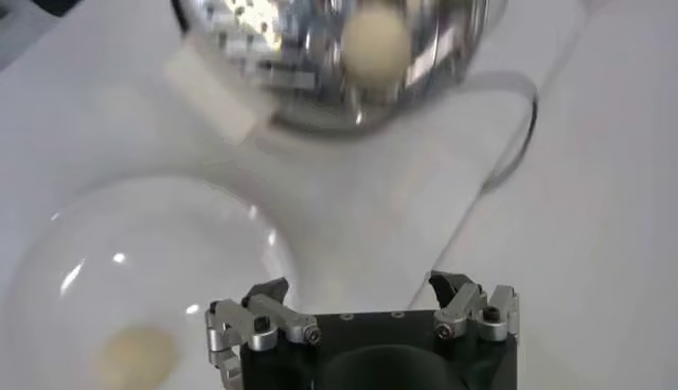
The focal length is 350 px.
1. Give a pixel on the plate baozi, and its distance along the optical axis in cm. Return JSON.
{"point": [136, 355], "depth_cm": 41.6}
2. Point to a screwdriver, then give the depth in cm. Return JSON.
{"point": null, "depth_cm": null}
3. Estimate the distance that separates the surface at (x=466, y=81) and the steamer at pixel (x=265, y=64). I need it in cm. Return JSON.
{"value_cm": 39.2}
